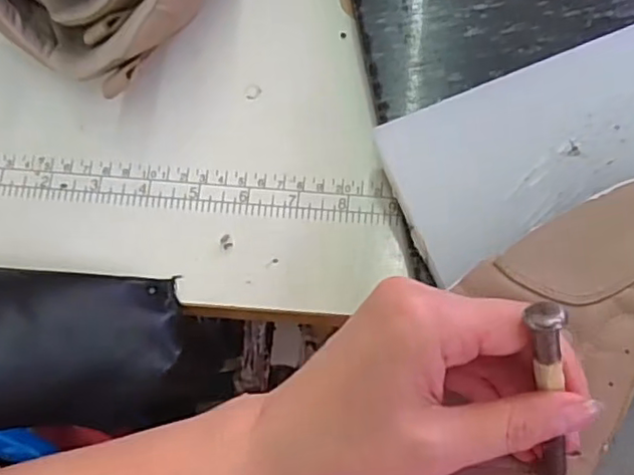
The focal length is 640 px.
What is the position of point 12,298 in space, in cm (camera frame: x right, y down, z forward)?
(-13.6, 2.8, 30.0)

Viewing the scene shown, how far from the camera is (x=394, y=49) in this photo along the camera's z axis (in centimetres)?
32.2

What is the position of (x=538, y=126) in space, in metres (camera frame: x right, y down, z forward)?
(0.101, -0.051, 0.284)

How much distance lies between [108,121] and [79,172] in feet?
0.102

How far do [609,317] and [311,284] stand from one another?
0.138 metres

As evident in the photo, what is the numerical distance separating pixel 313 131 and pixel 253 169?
37 millimetres

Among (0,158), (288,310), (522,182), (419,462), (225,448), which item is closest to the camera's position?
(419,462)

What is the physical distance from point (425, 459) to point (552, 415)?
4.5cm

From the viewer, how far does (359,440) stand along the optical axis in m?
0.203

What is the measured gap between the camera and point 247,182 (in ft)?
1.083

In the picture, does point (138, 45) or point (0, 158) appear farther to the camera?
point (0, 158)

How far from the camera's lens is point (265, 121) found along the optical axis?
34.0 centimetres

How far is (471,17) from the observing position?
0.325 meters

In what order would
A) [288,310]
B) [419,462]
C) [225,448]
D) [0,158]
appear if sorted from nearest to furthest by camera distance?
[419,462] → [225,448] → [288,310] → [0,158]

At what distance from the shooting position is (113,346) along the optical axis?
0.298 metres

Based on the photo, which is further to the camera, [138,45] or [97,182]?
[97,182]

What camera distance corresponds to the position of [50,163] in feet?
1.121

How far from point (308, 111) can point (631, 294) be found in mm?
183

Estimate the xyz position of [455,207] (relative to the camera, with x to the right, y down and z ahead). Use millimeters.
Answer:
(63, -14, 282)

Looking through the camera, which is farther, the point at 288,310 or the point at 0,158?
the point at 0,158

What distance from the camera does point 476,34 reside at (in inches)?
12.69

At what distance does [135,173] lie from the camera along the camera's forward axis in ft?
1.103

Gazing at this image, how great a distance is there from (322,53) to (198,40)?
0.219 ft
